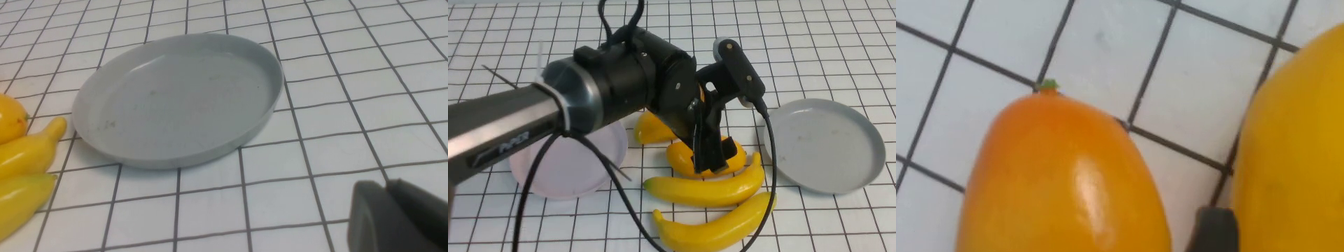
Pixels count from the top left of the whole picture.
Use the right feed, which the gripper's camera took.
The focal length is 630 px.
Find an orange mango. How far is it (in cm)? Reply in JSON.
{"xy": [1058, 230], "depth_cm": 17.5}
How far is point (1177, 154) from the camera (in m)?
0.230
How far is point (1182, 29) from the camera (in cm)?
23.3
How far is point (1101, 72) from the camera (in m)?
0.240
